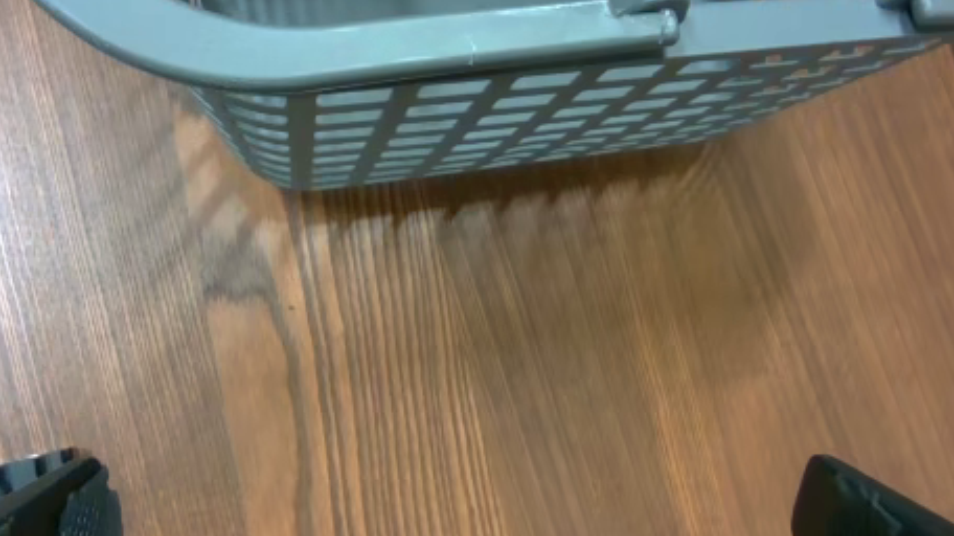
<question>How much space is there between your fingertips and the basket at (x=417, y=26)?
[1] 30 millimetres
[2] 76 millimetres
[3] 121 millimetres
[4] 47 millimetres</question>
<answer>3</answer>
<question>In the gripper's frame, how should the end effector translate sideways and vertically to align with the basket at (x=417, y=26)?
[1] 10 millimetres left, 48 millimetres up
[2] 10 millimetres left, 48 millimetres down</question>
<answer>1</answer>
